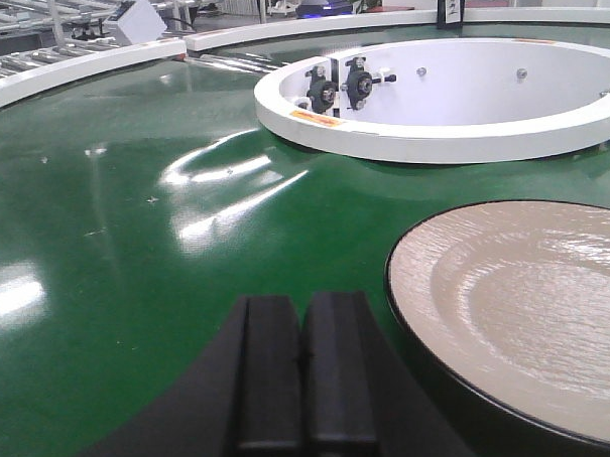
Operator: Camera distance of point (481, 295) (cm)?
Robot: 32.6 centimeters from the camera.
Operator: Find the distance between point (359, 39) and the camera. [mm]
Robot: Approximately 1332 millimeters.
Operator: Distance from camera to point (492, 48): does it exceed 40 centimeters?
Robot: yes
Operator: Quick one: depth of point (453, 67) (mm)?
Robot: Point (453, 67) sits about 1034 millimeters away.
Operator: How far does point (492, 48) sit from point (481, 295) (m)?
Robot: Somewhere around 0.824 meters.
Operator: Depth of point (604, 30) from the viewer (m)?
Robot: The depth is 1.219 meters.
